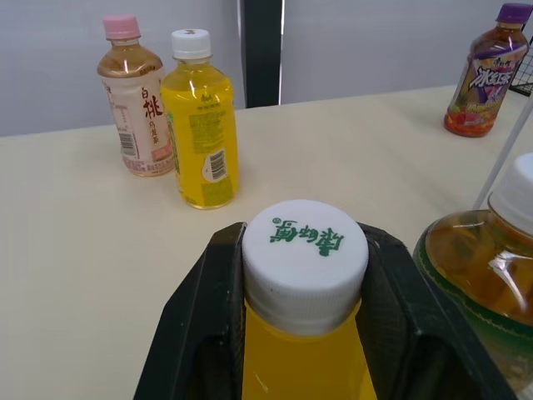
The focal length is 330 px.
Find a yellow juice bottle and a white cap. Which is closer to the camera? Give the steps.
Yellow juice bottle: pixel (196, 92), depth ≈ 26.0 cm
White cap: pixel (304, 247), depth ≈ 7.9 cm
Depths: 7.9 < 26.0
Closer to the camera: white cap
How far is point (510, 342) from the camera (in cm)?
11.2
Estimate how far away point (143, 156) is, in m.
0.351
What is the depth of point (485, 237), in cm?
12.1
